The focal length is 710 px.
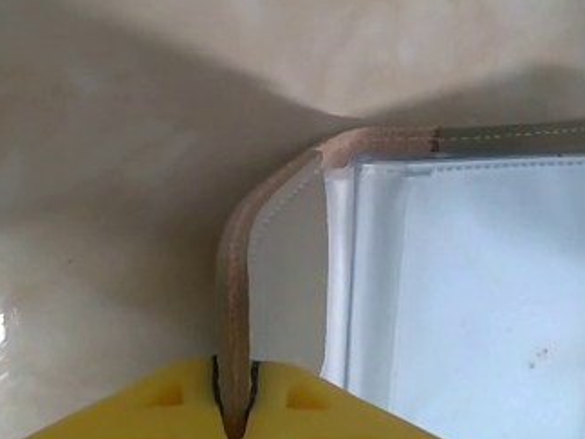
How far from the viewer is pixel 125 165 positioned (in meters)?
0.123

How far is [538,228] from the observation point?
15.5 cm

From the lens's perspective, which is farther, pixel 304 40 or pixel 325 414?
pixel 304 40

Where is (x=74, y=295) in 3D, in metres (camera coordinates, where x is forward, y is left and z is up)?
(0.126, 0.039, -0.013)

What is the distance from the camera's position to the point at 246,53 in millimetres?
129

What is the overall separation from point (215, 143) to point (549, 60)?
0.306ft

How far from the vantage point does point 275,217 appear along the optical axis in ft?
0.436

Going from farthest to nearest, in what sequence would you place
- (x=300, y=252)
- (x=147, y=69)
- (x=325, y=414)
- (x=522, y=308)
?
1. (x=522, y=308)
2. (x=300, y=252)
3. (x=147, y=69)
4. (x=325, y=414)

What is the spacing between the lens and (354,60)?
14.4 cm

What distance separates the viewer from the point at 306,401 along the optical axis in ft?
0.273

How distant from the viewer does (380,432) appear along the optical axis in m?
0.075

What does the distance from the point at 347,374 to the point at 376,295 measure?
0.019 meters

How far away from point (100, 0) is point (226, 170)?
1.59 inches

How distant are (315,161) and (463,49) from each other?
0.047 meters

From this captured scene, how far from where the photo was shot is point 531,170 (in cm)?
15.0

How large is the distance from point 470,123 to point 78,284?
0.097m

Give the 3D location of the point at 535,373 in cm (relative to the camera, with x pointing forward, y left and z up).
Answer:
(16.9, -5.4, -3.4)

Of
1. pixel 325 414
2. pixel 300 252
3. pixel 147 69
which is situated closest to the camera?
pixel 325 414

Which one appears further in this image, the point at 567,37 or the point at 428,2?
the point at 567,37

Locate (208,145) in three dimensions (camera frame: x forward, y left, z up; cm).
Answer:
(13.1, 1.6, 1.4)

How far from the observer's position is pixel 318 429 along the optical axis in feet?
0.248

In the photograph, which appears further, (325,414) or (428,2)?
(428,2)
